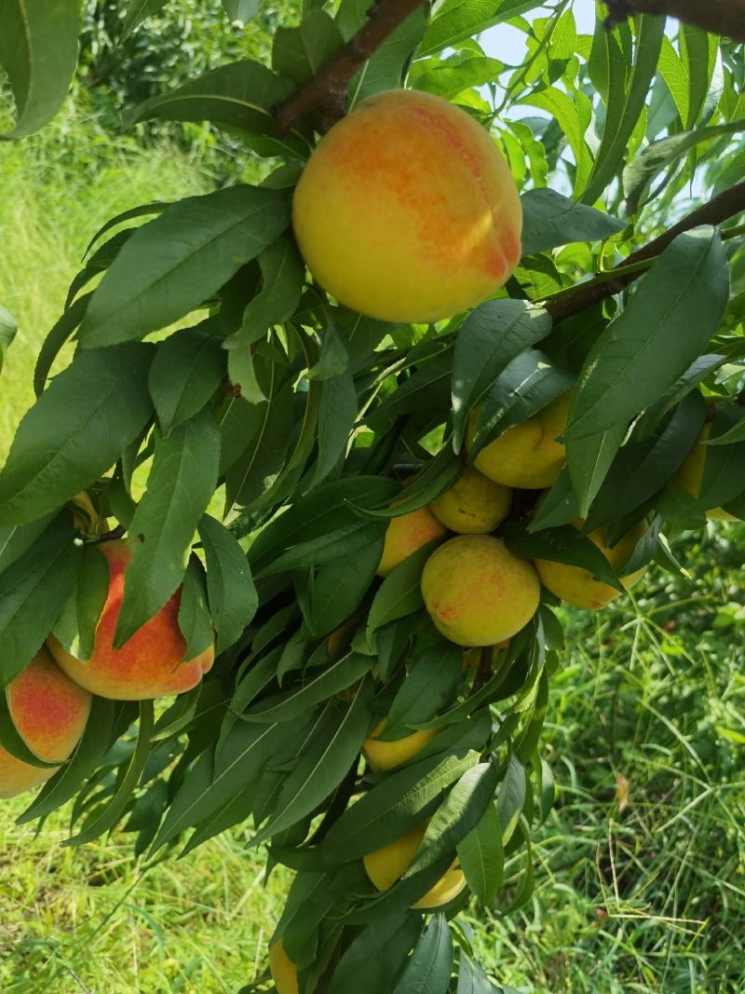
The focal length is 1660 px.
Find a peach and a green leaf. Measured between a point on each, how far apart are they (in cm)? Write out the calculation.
Peach: pixel (408, 211), depth: about 57.6 cm
Green leaf: pixel (168, 520), depth: about 61.9 cm
Gap across the image: about 14.0 cm
Depth gap = 61.9 - 57.6 = 4.3 cm
Total distance = sqrt(gap across the image^2 + depth gap^2) = sqrt(14.0^2 + 4.3^2) = 14.6 cm
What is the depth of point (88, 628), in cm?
68.1
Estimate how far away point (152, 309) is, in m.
0.568
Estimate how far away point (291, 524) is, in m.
0.783
